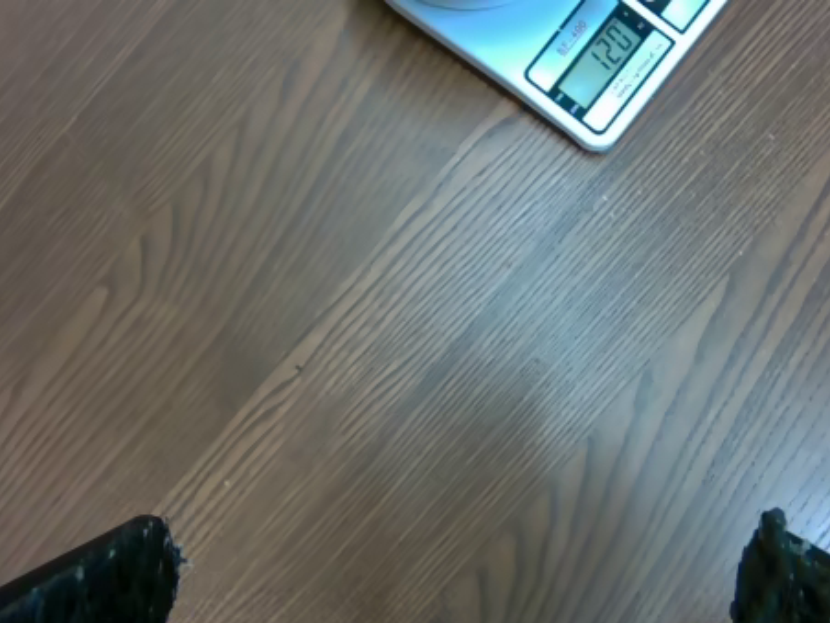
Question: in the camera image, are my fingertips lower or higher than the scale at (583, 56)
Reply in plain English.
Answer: The fingertips are lower in the camera image.

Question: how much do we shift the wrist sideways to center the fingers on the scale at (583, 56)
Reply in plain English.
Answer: Close to 6.8 cm right.

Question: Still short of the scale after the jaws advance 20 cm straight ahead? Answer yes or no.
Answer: yes

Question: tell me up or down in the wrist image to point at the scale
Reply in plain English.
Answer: It's up.

